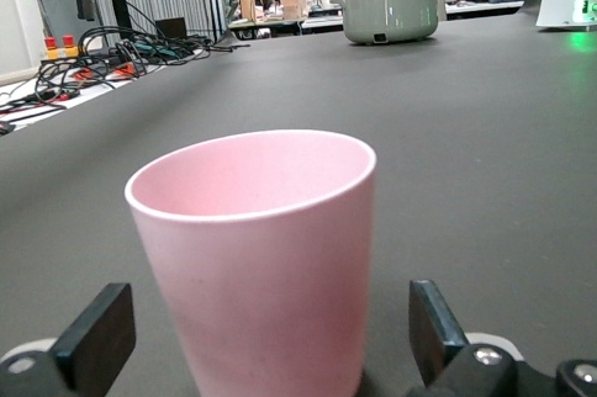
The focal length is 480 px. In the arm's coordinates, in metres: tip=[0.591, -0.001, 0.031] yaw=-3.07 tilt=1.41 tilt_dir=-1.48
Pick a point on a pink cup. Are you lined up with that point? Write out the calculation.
Pink cup: pixel (258, 265)
Where the gripper would land if lowered straight down: (284, 376)
Error right in the picture ≈ 0.003 m
Error up in the picture ≈ -0.037 m, ignoring height (the point only appears above the landing spot because of the viewpoint)
Picture right, in the arm's axes = (cos(yaw), sin(yaw)) = (cos(-3.07), sin(-3.07)) = (-0.997, -0.072)
Picture up, in the arm's axes = (-sin(yaw), cos(yaw)) = (0.072, -0.997)
Move = error right × picture right + error up × picture up = 0.003 × (-0.997, -0.072) + (-0.037) × (0.072, -0.997) = (-0.006, 0.037) m
Goal = tip + move = (0.591, -0.001) + (-0.006, 0.037) = (0.585, 0.036) m
Distance to move = √((-0.006)² + 0.037²) = 0.037 m
Lined up (within 0.02 m)? 0.037 ≥ 0.02, so no
